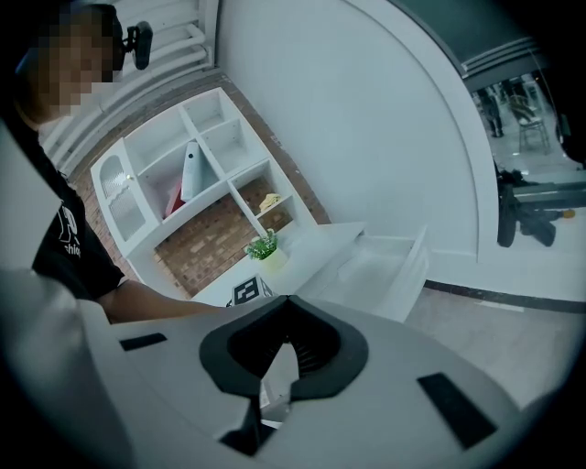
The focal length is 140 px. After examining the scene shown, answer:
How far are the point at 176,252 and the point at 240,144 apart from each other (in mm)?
895

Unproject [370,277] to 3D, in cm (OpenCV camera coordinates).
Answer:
(27.4, 16.2, 41.6)

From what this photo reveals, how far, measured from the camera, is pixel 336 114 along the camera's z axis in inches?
22.59

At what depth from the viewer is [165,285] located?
636 millimetres

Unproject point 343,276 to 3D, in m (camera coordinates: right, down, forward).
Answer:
(0.208, 0.180, 0.495)

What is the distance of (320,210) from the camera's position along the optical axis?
1.214 meters

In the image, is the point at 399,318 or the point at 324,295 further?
the point at 324,295

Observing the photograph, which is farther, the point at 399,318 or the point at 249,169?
the point at 249,169

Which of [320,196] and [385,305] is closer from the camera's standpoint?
[385,305]

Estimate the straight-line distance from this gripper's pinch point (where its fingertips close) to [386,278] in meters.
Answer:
0.420

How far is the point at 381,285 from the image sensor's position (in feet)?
1.188

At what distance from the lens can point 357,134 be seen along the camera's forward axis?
56.6 centimetres

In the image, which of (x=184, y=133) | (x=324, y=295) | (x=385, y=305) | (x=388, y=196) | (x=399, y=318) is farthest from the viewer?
(x=184, y=133)

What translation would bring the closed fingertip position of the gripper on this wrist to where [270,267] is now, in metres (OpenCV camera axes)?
(-0.080, 0.119, 0.506)

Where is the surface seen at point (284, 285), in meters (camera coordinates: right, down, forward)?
(-0.019, 0.202, 0.476)

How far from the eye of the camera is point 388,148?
0.494 meters

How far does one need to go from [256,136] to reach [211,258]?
0.850 metres

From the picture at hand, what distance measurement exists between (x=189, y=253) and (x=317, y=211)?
1.067 metres

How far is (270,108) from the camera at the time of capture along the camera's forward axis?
0.875 metres

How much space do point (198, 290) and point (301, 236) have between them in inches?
32.88

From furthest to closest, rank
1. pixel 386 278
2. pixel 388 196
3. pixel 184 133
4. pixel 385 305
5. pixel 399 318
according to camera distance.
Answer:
pixel 184 133 → pixel 388 196 → pixel 386 278 → pixel 399 318 → pixel 385 305

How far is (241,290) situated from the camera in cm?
23.7

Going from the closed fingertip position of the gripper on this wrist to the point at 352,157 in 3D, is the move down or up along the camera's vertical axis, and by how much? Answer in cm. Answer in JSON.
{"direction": "up", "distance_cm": 45.4}

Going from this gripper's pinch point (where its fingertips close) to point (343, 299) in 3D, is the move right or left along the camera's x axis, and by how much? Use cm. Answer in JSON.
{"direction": "right", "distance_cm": 18.6}

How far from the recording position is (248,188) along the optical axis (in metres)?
0.987

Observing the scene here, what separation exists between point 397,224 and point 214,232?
118.0 centimetres

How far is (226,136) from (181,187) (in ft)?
1.533
